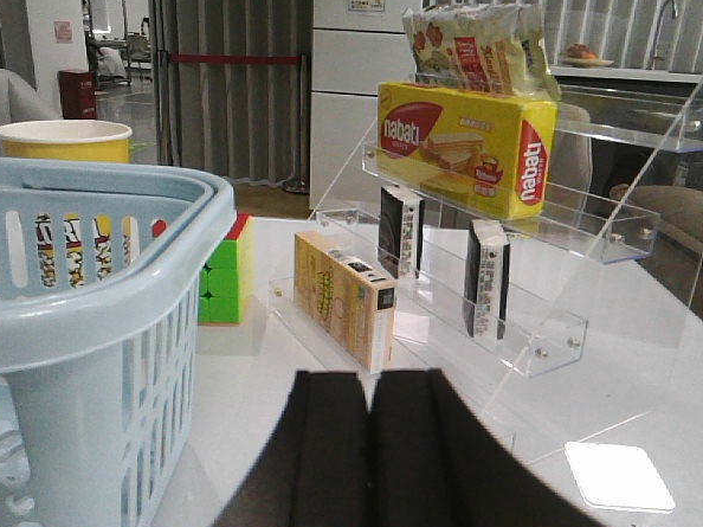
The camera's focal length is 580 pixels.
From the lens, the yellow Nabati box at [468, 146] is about four hundred seventy-nine millimetres away.
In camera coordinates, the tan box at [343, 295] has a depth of five hundred fifteen millimetres.
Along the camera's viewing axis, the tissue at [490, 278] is four hundred millimetres out.
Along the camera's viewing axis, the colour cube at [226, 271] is five hundred sixty-one millimetres out.
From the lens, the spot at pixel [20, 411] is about two hundred eighteen millimetres away.
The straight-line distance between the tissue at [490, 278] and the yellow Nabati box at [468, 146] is one hundred thirty-three millimetres.
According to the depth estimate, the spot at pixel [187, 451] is four hundred nine millimetres from the camera.
